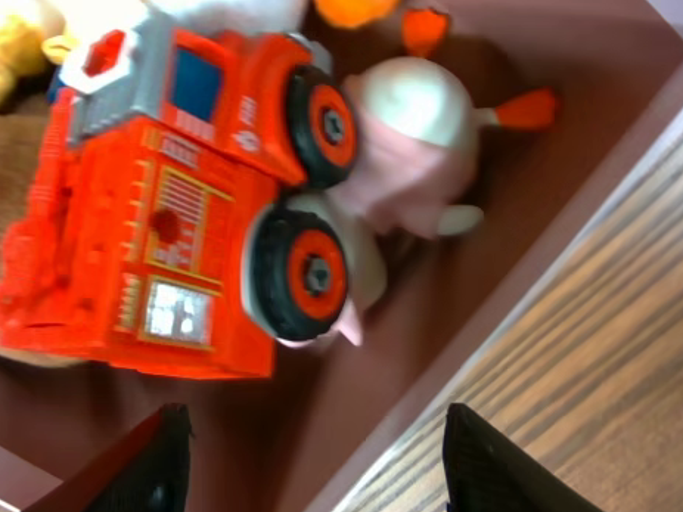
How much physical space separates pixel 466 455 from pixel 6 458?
4.54 inches

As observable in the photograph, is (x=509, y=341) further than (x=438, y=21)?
Yes

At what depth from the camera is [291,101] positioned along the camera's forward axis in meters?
0.112

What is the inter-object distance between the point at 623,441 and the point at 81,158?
251mm

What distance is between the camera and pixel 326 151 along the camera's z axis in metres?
0.117

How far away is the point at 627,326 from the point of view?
213mm

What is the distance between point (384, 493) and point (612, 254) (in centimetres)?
14.8

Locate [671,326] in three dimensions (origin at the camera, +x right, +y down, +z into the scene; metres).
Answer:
(0.144, 0.031, 0.214)

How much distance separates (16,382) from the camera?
0.457 feet

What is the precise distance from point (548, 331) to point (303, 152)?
150 millimetres

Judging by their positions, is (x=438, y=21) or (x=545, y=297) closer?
(x=438, y=21)

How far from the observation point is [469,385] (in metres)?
0.215

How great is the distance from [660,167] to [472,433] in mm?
171

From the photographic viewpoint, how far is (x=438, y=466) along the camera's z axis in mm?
223

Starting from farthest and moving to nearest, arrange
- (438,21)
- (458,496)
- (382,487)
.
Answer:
(382,487) → (438,21) → (458,496)

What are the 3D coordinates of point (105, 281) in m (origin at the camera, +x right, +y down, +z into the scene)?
(-0.043, 0.005, 0.085)

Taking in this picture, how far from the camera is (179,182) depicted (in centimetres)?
9.5

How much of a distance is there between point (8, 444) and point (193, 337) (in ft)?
0.235

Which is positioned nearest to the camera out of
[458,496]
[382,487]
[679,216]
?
[458,496]

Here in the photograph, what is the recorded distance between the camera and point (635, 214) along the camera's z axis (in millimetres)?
201

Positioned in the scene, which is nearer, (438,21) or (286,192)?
(286,192)

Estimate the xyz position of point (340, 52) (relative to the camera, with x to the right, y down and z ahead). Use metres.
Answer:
(-0.001, -0.074, 0.174)

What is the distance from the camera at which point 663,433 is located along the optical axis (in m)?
0.227
